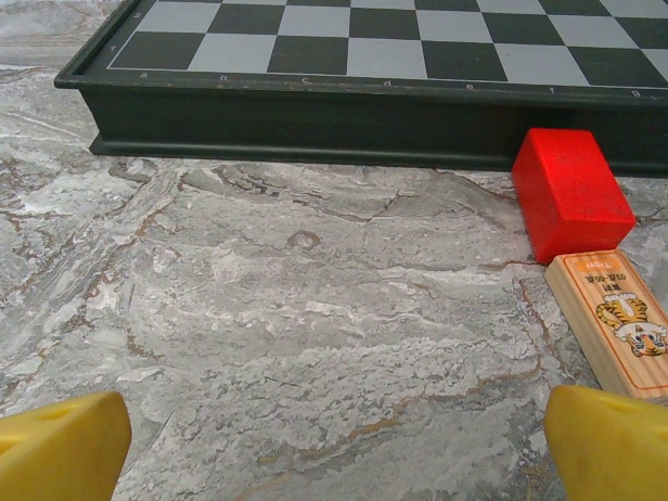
Input: Please give distance of the red block seen at x=570, y=190 from the wooden block seen at x=619, y=321.
Output: 5.6 cm.
Input: Please give distance of the surface at x=95, y=89 from the chessboard seen at x=309, y=114.
Output: 10.3 cm.
Input: Please give distance of the surface at x=255, y=227 from the surface at x=164, y=399.
Output: 8.5 cm.
Input: Please give distance of the surface at x=638, y=64 from the surface at x=643, y=463.
Output: 23.0 cm.
Input: Please give distance of the surface at x=627, y=488 from the surface at x=482, y=390.
Output: 8.3 cm.
Input: What depth would a depth sensor at the camera report for the surface at x=255, y=227?
Output: 20.0 cm.
Input: Which has the larger distance to the camera, the wooden block seen at x=619, y=321 or the chessboard seen at x=309, y=114?
Output: The chessboard.
